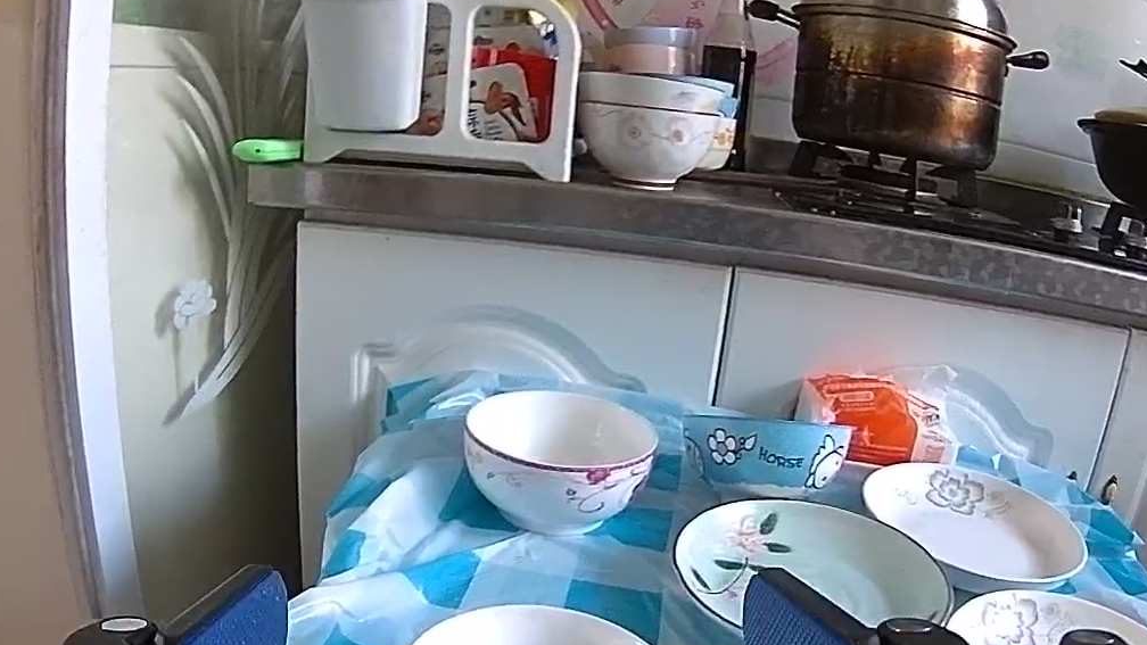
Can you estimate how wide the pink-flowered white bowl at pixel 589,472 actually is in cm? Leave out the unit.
11.5
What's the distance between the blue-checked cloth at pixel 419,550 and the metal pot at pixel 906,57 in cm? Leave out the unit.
67.9
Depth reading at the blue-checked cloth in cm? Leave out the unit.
49.9
